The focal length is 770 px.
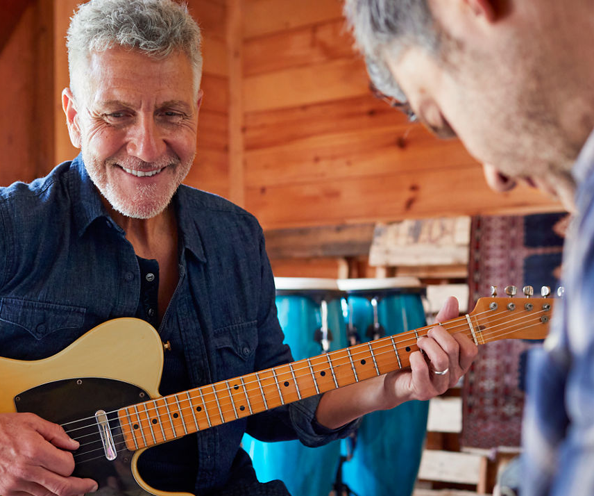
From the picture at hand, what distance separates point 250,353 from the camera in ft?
4.80

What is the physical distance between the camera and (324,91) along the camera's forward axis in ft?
11.8

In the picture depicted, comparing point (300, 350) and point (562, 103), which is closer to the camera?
point (562, 103)

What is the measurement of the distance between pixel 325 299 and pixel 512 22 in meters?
1.80

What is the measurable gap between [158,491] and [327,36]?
2752mm

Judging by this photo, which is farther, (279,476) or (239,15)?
(239,15)

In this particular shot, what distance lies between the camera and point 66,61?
123 inches

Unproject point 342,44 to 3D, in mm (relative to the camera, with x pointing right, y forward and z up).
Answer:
(205, 3557, 923)

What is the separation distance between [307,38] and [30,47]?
1257 millimetres

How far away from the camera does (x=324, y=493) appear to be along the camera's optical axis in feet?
7.69

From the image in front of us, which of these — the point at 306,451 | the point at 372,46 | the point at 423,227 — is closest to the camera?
the point at 372,46

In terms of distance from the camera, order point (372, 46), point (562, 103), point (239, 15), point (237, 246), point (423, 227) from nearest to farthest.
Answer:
1. point (562, 103)
2. point (372, 46)
3. point (237, 246)
4. point (423, 227)
5. point (239, 15)

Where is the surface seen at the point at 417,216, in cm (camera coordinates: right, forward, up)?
(52, 336, 14)

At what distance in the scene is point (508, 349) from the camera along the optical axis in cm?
294

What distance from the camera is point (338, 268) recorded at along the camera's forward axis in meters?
3.48

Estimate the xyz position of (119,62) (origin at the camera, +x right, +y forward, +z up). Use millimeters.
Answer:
(-316, 1371, 329)

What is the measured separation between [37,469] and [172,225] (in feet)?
1.89

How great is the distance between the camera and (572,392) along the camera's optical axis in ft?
1.54

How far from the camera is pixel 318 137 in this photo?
362 centimetres

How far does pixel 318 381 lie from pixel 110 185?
52cm

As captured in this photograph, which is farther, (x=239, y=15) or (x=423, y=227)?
(x=239, y=15)

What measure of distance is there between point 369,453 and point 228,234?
4.09 feet

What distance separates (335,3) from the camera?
3.56m
